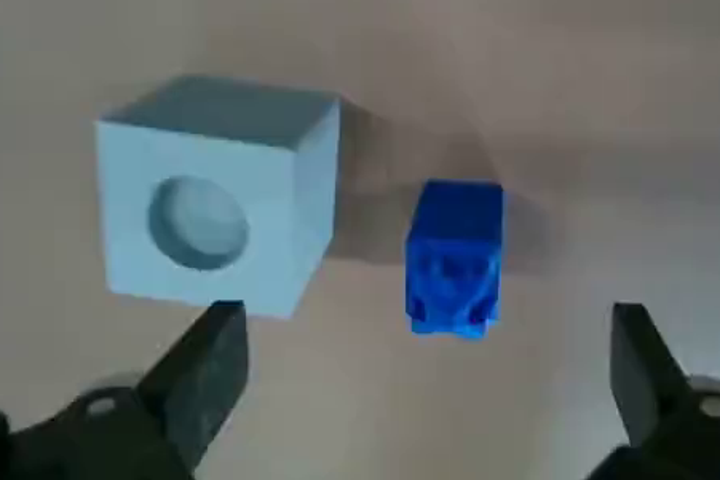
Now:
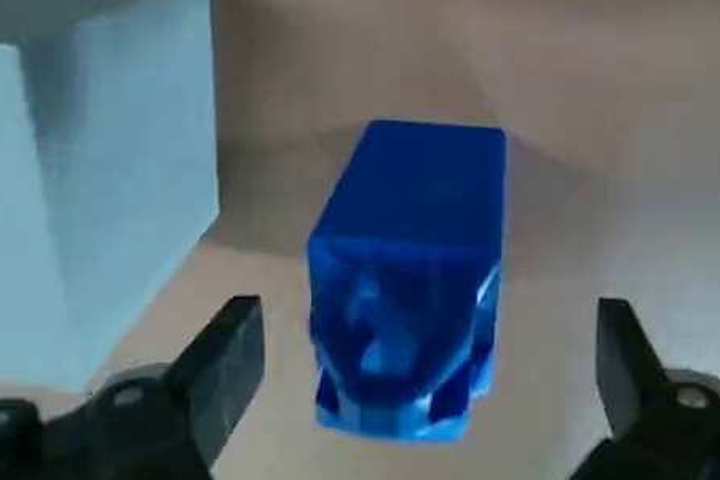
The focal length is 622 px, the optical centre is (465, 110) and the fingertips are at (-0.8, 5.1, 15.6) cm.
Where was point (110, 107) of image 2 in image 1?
[307, 176]
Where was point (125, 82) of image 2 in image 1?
[312, 162]
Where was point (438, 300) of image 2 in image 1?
[471, 269]
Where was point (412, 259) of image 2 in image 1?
[458, 250]
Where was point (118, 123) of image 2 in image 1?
[308, 184]
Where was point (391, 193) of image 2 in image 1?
[443, 220]
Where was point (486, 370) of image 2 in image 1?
[493, 309]
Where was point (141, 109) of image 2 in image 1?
[314, 176]
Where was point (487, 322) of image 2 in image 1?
[494, 282]
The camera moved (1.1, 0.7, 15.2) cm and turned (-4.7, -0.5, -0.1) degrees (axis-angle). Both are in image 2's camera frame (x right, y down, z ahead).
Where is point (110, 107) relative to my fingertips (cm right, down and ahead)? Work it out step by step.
Same point in image 1: (307, 176)
Lens distortion: small
Without the rotation = (307, 176) rotated by (4.7, 0.5, 0.1) degrees = (314, 124)
Shift in x = 314 − 110 = 204 px
Pixels from centre = 314 − 465 = -151 px
Depth = (focal length × move right − pixels from centre × move ahead) ÷ shift = (622 × 1.1 − (-151) × 15.2) ÷ 204 = (684.2 − (-2295.2)) ÷ 204 = 2979.4 ÷ 204 = 14.6 cm
Right of the camera = (x − centre x) × depth ÷ focal length = (110 − 465) × 14.6 ÷ 622 = -8.3 cm
Down from the camera = (y − centre y) × depth ÷ focal length = (107 − 110) × 14.6 ÷ 622 = -0.1 cm
From the fingertips = (right, down, depth) − fingertips = (-8.3, -0.1, 14.6) − (-0.8, 5.1, 15.6) = (-7.5, -5.2, -1.0) cm
Is that point where the fingertips would close? no
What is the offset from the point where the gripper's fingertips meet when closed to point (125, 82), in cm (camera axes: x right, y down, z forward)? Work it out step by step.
Same point in image 1: (312, 162)
Lens distortion: small
Without the rotation = (312, 162) rotated by (4.7, 0.5, 0.1) degrees = (318, 111)
Shift in x = 318 − 125 = 193 px
Pixels from centre = 318 − 465 = -147 px
Depth = (focal length × move right − pixels from centre × move ahead) ÷ shift = (622 × 1.1 − (-147) × 15.2) ÷ 193 = (684.2 − (-2234.4)) ÷ 193 = 2918.6 ÷ 193 = 15.1 cm
Right of the camera = (x − centre x) × depth ÷ focal length = (125 − 465) × 15.1 ÷ 622 = -8.3 cm
Down from the camera = (y − centre y) × depth ÷ focal length = (82 − 110) × 15.1 ÷ 622 = -0.7 cm
From the fingertips = (right, down, depth) − fingertips = (-8.3, -0.7, 15.1) − (-0.8, 5.1, 15.6) = (-7.5, -5.8, -0.5) cm
Is that point where the fingertips would close? no
